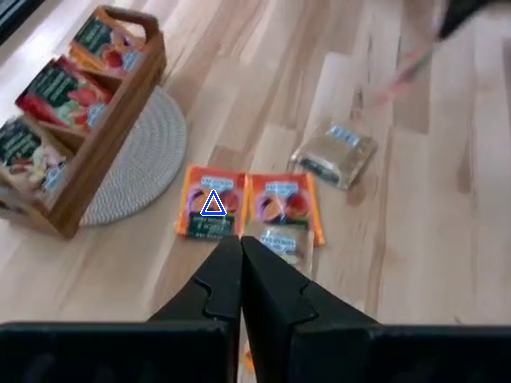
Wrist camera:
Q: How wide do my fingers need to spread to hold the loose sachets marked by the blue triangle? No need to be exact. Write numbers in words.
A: Six centimetres
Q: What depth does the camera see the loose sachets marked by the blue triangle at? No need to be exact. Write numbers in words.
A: Thirty-three centimetres
